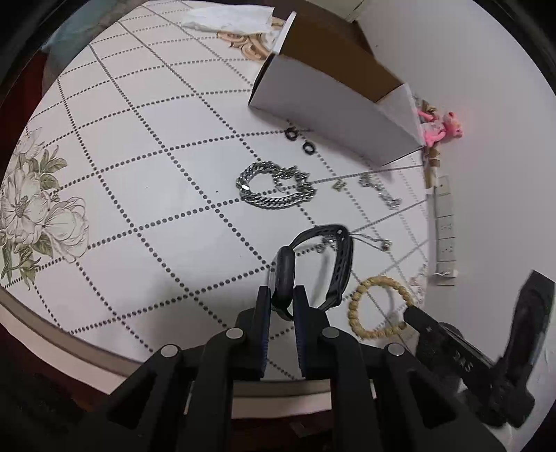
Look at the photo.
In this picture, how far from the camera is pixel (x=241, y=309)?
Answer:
6.1 in
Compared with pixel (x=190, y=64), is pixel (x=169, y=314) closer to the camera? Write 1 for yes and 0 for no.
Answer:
1
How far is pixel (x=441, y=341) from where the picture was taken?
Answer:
4.6 in
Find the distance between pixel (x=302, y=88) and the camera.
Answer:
5.7 in
